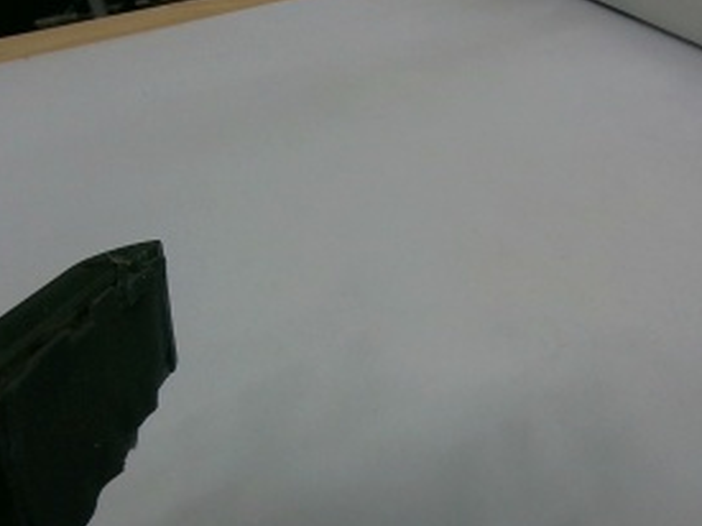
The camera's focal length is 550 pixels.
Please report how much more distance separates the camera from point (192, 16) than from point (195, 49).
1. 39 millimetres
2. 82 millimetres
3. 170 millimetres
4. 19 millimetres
2. 82 millimetres
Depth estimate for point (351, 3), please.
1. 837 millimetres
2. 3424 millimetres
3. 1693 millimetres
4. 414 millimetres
4. 414 millimetres
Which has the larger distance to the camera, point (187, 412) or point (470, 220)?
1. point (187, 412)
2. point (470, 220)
2. point (470, 220)
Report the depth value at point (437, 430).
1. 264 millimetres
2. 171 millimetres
2. 171 millimetres
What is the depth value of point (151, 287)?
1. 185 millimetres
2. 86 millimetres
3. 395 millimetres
2. 86 millimetres
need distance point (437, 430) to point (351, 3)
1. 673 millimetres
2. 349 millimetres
2. 349 millimetres
